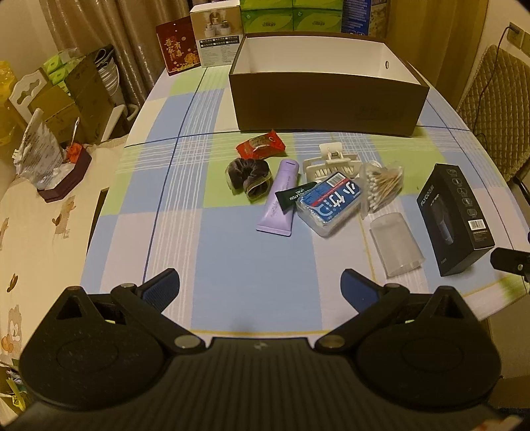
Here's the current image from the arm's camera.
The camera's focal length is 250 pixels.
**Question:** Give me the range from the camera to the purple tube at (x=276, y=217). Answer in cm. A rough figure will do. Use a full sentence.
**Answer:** The purple tube at (x=276, y=217) lies at roughly 32 cm from the camera.

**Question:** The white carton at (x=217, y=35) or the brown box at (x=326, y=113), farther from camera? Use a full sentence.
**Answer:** For the white carton at (x=217, y=35) versus the brown box at (x=326, y=113), the deeper object is the white carton.

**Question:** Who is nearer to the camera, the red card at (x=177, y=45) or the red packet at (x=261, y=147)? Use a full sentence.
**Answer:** Of the red card at (x=177, y=45) and the red packet at (x=261, y=147), the shallower in depth is the red packet.

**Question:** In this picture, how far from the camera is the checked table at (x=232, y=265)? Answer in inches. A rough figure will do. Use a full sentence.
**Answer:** The checked table at (x=232, y=265) has a depth from the camera of 12 in.

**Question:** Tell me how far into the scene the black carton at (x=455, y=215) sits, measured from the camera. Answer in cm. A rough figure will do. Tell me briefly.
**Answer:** The black carton at (x=455, y=215) sits 22 cm from the camera.

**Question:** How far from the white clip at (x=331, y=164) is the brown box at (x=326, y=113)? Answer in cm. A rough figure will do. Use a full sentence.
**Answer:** Measured in 3D, the distance from the brown box at (x=326, y=113) to the white clip at (x=331, y=164) is 12 cm.

